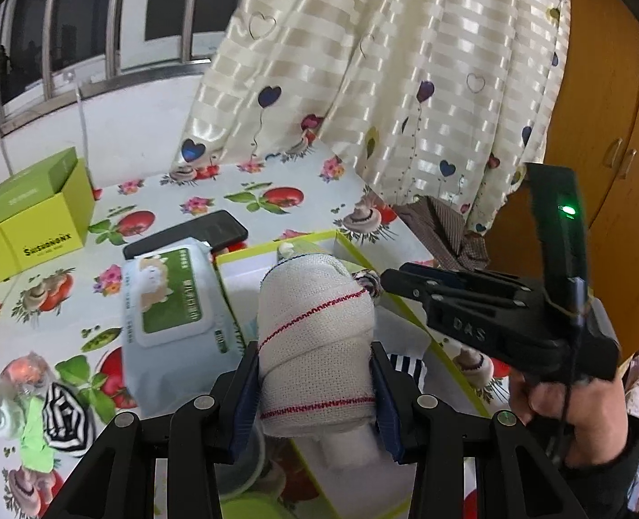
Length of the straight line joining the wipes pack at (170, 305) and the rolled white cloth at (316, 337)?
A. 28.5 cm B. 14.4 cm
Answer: B. 14.4 cm
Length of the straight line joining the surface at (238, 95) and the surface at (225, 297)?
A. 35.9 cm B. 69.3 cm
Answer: A. 35.9 cm
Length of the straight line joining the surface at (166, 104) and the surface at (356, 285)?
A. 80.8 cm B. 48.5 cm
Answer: B. 48.5 cm
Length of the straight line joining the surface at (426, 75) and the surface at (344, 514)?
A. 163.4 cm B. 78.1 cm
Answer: B. 78.1 cm
